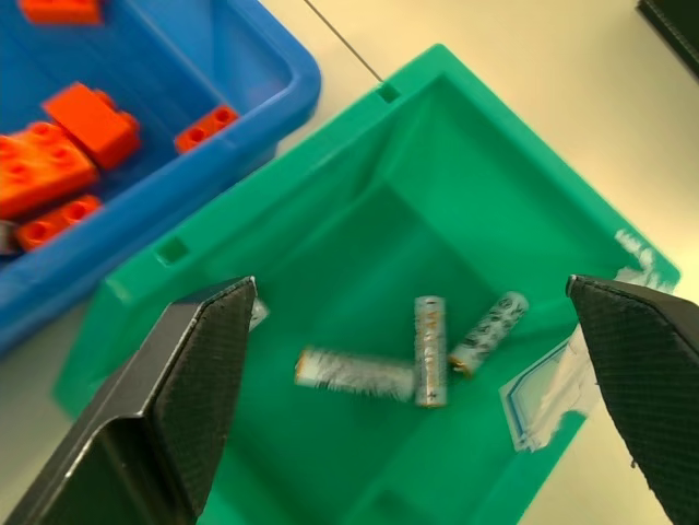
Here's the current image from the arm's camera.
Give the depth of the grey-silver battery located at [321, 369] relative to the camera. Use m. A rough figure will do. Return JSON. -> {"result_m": 0.21}
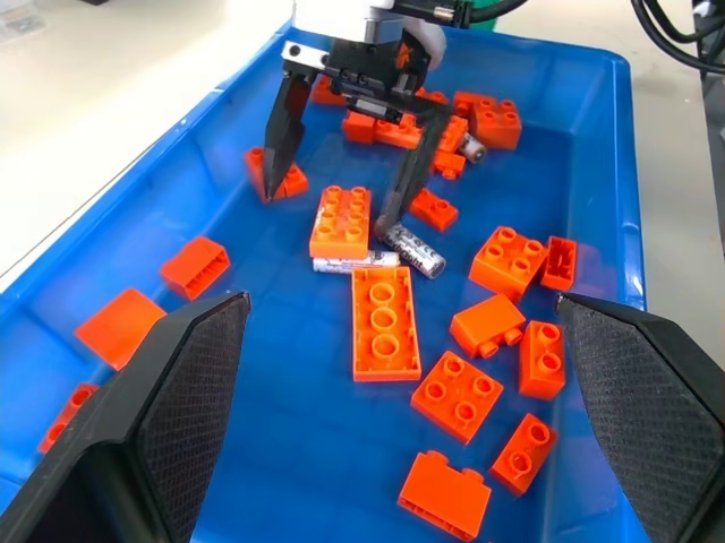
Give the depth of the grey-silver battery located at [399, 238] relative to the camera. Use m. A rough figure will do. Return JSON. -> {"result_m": 0.24}
